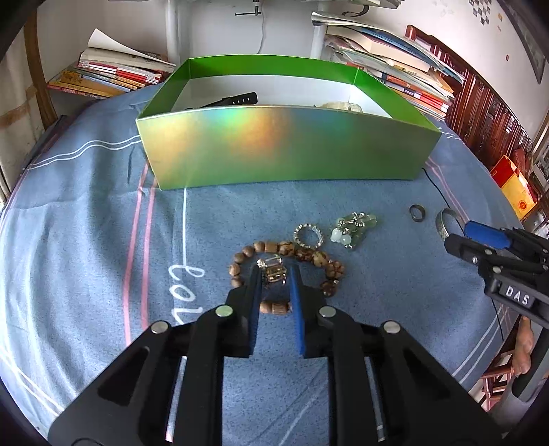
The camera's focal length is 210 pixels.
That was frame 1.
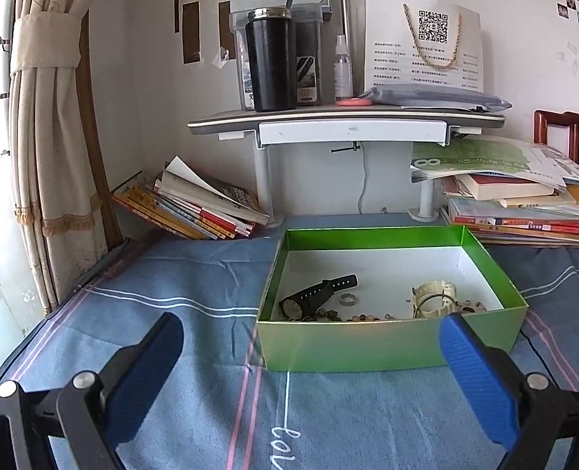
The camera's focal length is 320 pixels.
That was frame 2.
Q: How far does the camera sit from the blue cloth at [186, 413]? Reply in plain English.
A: About 0.265 m.
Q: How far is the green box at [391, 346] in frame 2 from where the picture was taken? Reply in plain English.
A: The depth is 0.278 m.
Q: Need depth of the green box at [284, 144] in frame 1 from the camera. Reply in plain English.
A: Close to 0.150 m.
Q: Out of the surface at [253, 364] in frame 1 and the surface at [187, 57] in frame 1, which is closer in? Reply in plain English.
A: The surface at [253, 364] in frame 1, it seems.
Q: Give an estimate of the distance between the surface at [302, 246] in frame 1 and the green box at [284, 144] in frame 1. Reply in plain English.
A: roughly 0.076 m
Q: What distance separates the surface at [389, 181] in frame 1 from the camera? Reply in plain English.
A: The camera is 0.204 m from the surface at [389, 181] in frame 1.
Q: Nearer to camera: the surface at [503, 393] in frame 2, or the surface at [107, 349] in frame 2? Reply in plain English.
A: The surface at [503, 393] in frame 2, by the look of it.
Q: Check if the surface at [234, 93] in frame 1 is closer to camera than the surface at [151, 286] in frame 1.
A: nope
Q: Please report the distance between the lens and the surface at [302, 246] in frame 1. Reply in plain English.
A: Close to 0.147 m.
